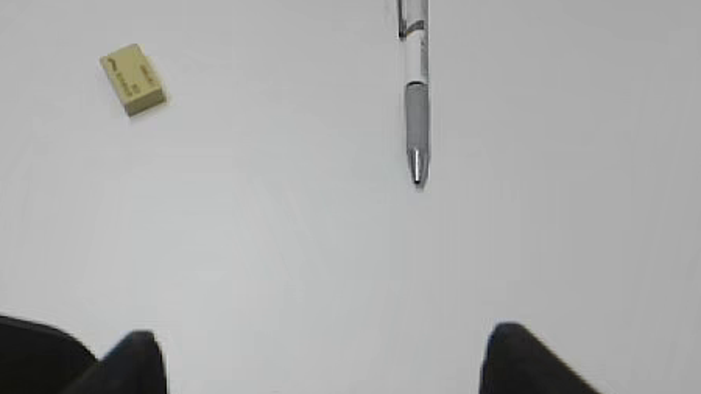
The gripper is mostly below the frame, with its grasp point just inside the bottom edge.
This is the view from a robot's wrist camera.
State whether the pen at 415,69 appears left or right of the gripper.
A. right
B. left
A
